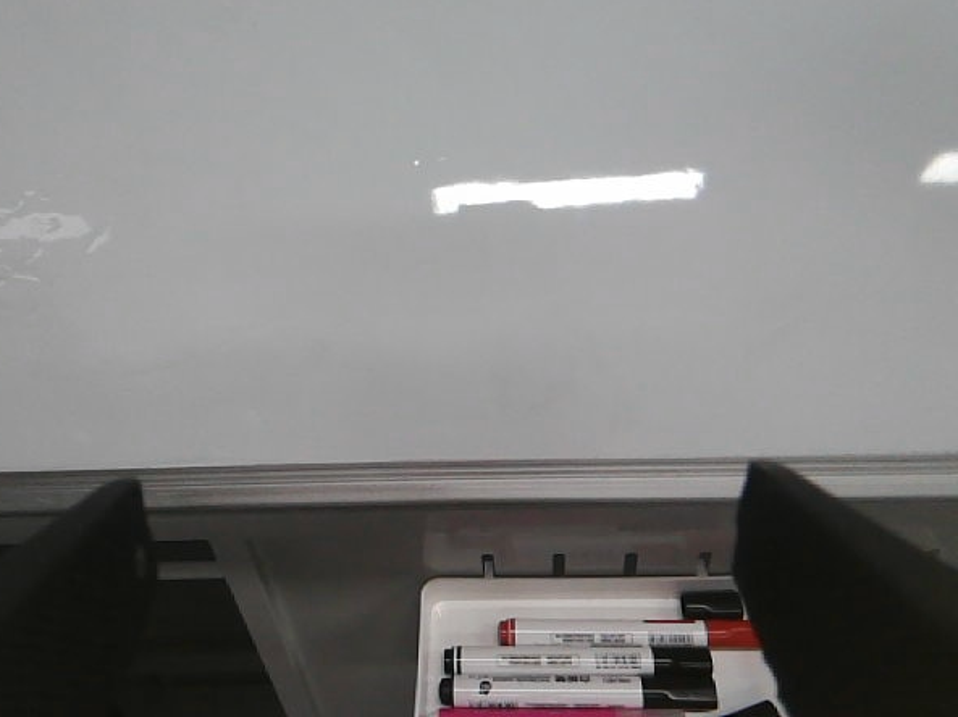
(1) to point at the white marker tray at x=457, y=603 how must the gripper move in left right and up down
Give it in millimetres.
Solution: The gripper is lined up with the white marker tray at x=457, y=603 once it moves 9 millimetres right and 244 millimetres down.
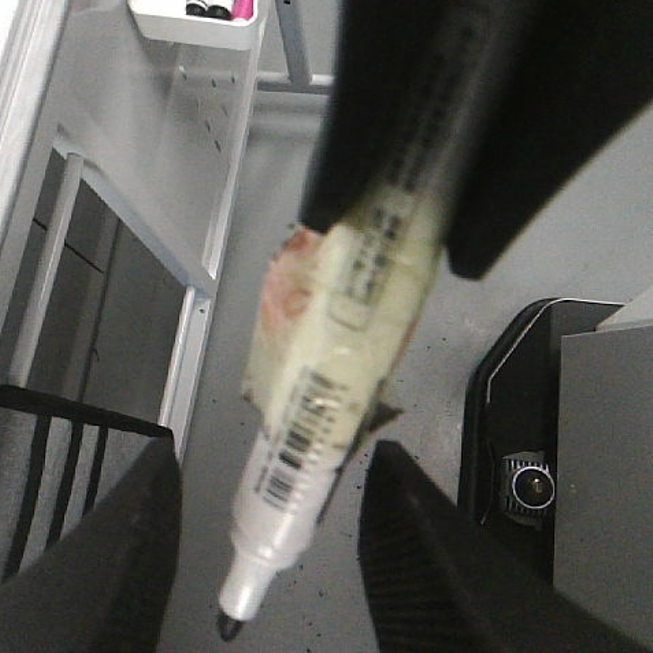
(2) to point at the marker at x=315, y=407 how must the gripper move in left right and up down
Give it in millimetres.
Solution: The gripper is lined up with the marker at x=315, y=407 once it moves 6 millimetres right and 25 millimetres up.
